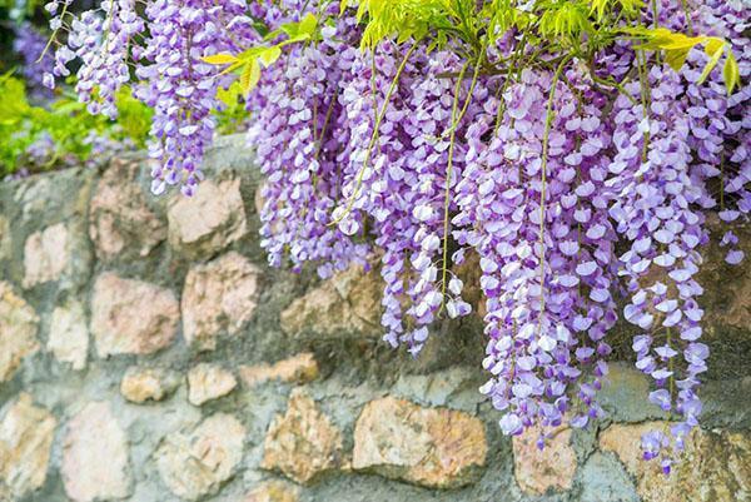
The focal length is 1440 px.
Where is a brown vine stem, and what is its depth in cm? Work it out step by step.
Position in the image: (374, 137)
Opposite edges: (337, 224), (416, 41)
Size in pixels = √((416 - 337)² + (224 - 41)²) = 199 px
Actual size ≈ 27.6 cm
Depth = focal length · actual size / size in pixels = 1440 · 27.6 / 199 = 199.7 cm
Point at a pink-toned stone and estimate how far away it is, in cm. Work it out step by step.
Position in the image: (419, 443)
Opposite edges: (354, 432), (486, 455)
Size in pixels = √((486 - 354)² + (455 - 432)²) = 134 px
Actual size ≈ 21.5 cm
Depth = focal length · actual size / size in pixels = 1440 · 21.5 / 134 = 231.0 cm
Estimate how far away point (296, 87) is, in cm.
214.2
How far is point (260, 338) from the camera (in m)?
2.54
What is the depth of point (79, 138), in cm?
311.0
